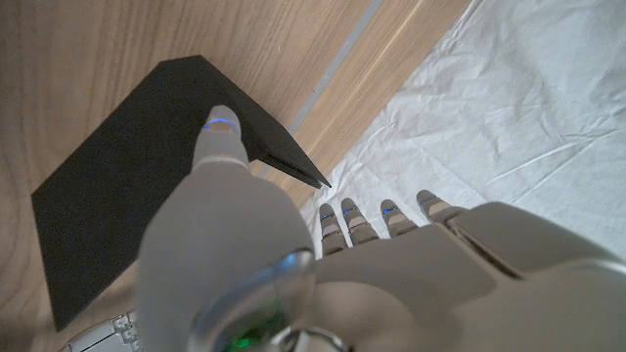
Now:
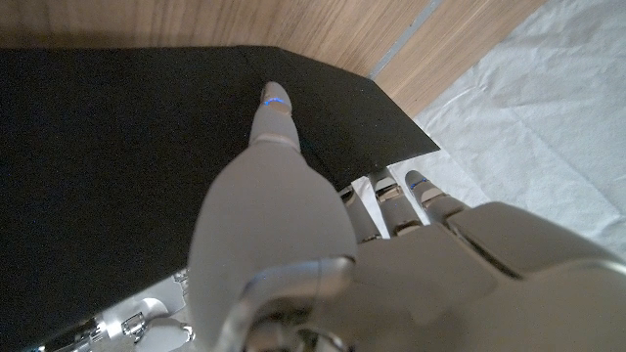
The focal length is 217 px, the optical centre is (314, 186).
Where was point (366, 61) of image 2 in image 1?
[286, 115]
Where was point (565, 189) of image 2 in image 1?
[459, 195]
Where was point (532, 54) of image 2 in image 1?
[419, 99]
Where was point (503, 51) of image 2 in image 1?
[400, 98]
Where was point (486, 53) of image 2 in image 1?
[389, 99]
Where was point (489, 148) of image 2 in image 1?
[404, 170]
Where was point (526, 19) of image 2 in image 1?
[410, 75]
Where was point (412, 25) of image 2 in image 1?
[315, 91]
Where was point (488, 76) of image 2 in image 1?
[394, 116]
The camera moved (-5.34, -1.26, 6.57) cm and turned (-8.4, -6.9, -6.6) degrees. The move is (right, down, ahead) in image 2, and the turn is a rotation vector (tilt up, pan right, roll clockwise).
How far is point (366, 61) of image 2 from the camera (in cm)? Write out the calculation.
Same point in image 1: (286, 115)
Lens distortion: small, but non-square pixels can throw off triangulation
Estimated depth ~ 26.2 cm
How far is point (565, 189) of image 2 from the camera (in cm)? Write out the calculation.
Same point in image 1: (459, 195)
Lens distortion: small
Without the rotation = (459, 195) rotated by (8.4, 6.9, 6.6) degrees = (500, 182)
Parallax in x = 500 - 565 = -65 px
Pixels from centre = 500 - 314 = 186 px
Depth = (focal length * move right - pixels from centre * move ahead) / parallax = (217 * (-5.34) - 186 * 6.57) / (-65) = (-1158.78 - 1222.02) / (-65) = -2380.8 / (-65) = 36.6 cm
